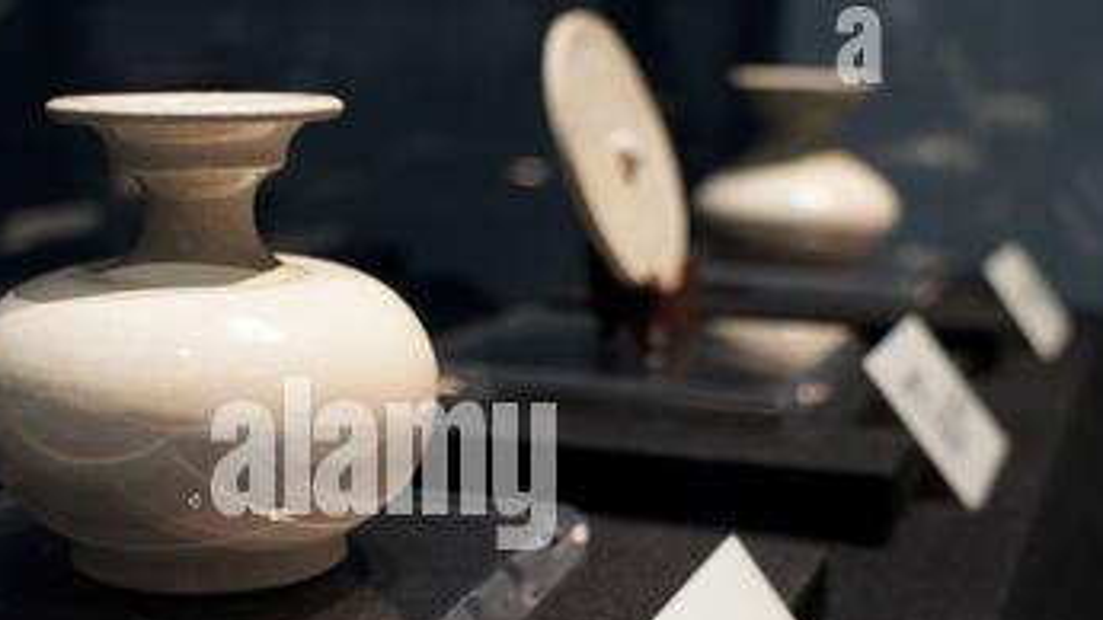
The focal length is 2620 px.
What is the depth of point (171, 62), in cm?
124.4
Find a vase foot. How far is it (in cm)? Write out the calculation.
Location: (209, 567)
Endpoints: (78, 570), (346, 554)
Apparent size = √((346 - 78)² + (570 - 554)²) = 268 px
Physical size ≈ 9.6 cm
Distance = focal length × physical size / apparent size = 2620 × 9.6 / 268 = 93.9 cm
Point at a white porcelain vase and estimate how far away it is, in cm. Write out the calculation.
Location: (183, 356)
Endpoints: (139, 586), (241, 94)
Apparent size = √((241 - 139)² + (586 - 94)²) = 502 px
Physical size ≈ 17.0 cm
Distance = focal length × physical size / apparent size = 2620 × 17.0 / 502 = 88.7 cm
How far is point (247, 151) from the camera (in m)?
0.894
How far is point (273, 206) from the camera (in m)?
1.379
